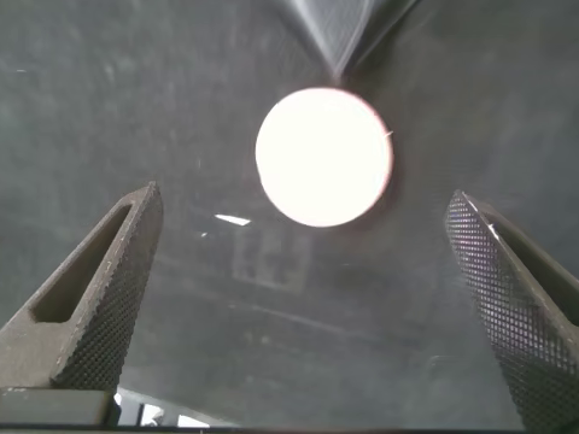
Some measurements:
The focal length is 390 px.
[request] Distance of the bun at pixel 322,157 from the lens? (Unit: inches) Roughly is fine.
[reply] 7
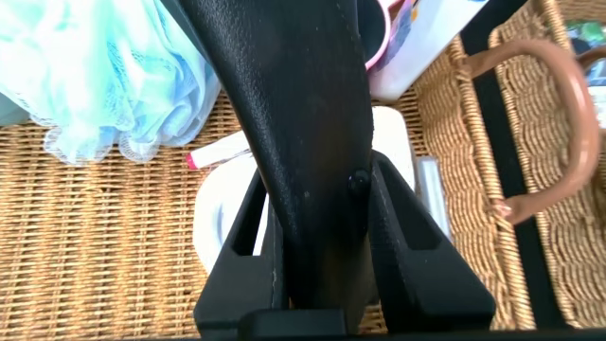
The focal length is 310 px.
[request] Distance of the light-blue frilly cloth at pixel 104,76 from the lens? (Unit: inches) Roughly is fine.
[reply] 6
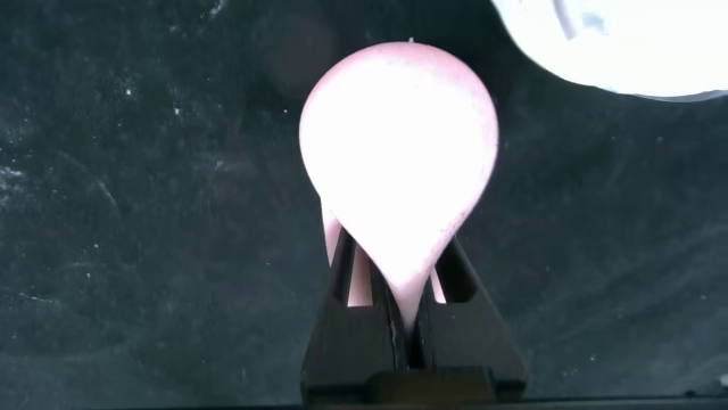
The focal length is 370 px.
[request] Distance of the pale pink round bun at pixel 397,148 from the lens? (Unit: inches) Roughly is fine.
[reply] 3
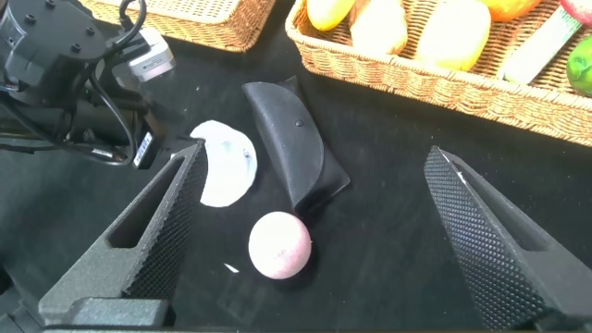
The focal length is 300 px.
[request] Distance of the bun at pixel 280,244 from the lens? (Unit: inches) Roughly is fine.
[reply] 12
